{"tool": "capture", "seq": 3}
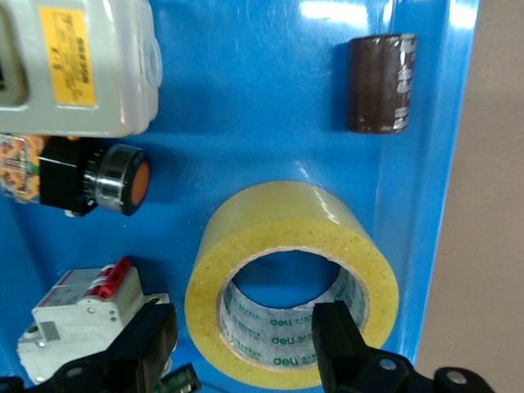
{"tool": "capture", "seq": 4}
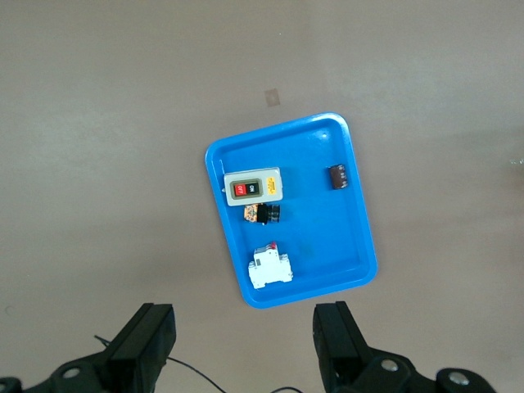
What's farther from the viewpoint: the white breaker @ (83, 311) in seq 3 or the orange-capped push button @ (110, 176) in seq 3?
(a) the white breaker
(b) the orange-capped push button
a
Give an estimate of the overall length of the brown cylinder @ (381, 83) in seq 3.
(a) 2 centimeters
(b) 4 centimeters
b
